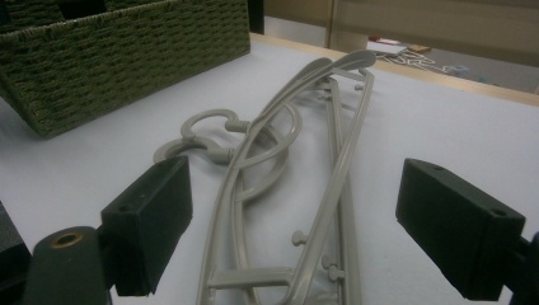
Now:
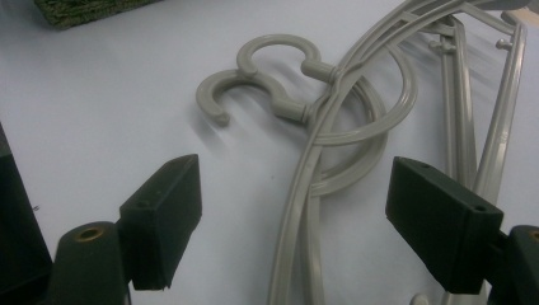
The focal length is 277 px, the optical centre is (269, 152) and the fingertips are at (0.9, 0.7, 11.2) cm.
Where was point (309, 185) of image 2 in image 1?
[232, 193]
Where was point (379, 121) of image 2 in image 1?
[279, 144]
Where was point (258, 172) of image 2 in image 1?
[203, 200]
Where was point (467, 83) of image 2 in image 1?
[338, 113]
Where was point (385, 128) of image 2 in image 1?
[283, 147]
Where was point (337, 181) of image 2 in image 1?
[253, 189]
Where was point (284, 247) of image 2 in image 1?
[213, 229]
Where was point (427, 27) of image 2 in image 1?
[313, 86]
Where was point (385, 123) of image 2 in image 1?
[283, 145]
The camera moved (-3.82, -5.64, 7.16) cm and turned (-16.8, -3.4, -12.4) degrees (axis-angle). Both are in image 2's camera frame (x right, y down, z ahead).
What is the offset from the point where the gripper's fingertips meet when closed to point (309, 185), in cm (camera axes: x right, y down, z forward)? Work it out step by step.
Same point in image 1: (232, 193)
Lens distortion: small
Corrected for the turn = (232, 193) rotated by (16.8, 3.4, 12.4) degrees = (249, 105)
Disparity in y = 105 - 185 = -80 px
Pixels from centre = 105 - 152 = -47 px
Depth = (focal length * move down - pixels from centre * move ahead) / disparity = (277 * (-5.64) - (-47) * 7.16) / (-80) = (-1562.28 - (-336.52)) / (-80) = -1225.76 / (-80) = 15.3 cm
Right of the camera = (x - centre x) * depth / focal length = (309 - 269) * 15.3 / 277 = 2.2 cm
Down from the camera = (y - centre y) * depth / focal length = (185 - 152) * 15.3 / 277 = 1.8 cm
Offset = (right, down, depth) - fingertips = (2.2, 1.8, 15.3) - (0.9, 0.7, 11.2) = (1.3, 1.1, 4.1) cm
Would closing now pinch that exact spot? no
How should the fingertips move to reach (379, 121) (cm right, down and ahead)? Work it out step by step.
Same point in image 1: (279, 144)
Lens distortion: small
Corrected for the turn = (279, 144) rotated by (16.8, 3.4, 12.4) degrees = (307, 64)
Disparity in x = 307 - 379 = -72 px
Pixels from centre = 307 - 269 = 38 px
Depth = (focal length * move right - pixels from centre * move ahead) / disparity = (277 * (-3.82) - 38 * 7.16) / (-72) = (-1058.14 - 272.08) / (-72) = -1330.22 / (-72) = 18.5 cm
Right of the camera = (x - centre x) * depth / focal length = (379 - 269) * 18.5 / 277 = 7.3 cm
Down from the camera = (y - centre y) * depth / focal length = (121 - 152) * 18.5 / 277 = -2.1 cm
Offset = (right, down, depth) - fingertips = (7.3, -2.1, 18.5) - (0.9, 0.7, 11.2) = (6.4, -2.8, 7.3) cm
Would closing now pinch that exact spot? no
